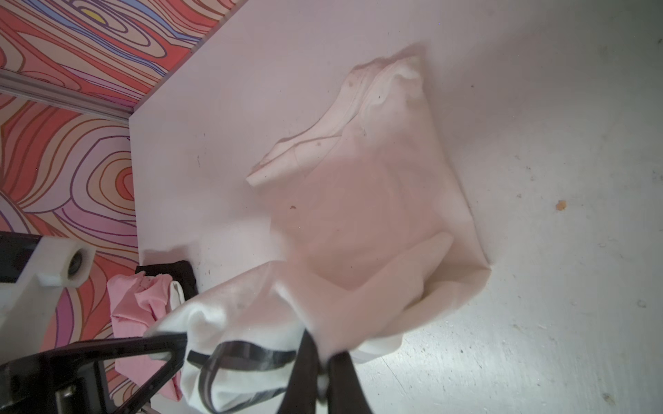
For the pink t-shirt seen at column 140, row 304 and the surface at column 479, row 343, whose distance to the camera is larger?
Answer:
pink t-shirt seen at column 140, row 304
the depth at the surface at column 62, row 55, in m? Digits only.
Answer:
0.477
What's the distance to the white cloth seen at column 376, row 215 from the camera position, in m? Digits only.
Answer:
0.264
